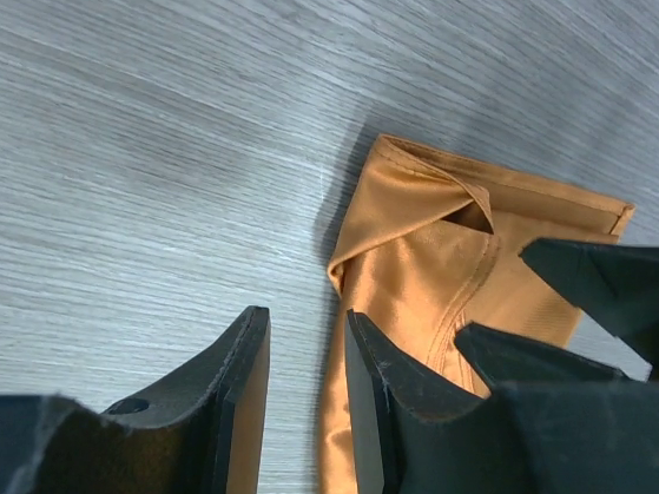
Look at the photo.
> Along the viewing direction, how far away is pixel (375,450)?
7.8 centimetres or so.
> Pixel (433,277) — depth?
About 23.1 centimetres from the camera.
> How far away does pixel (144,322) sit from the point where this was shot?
Estimated at 20.4 centimetres.
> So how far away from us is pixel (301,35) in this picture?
About 17.4 centimetres.
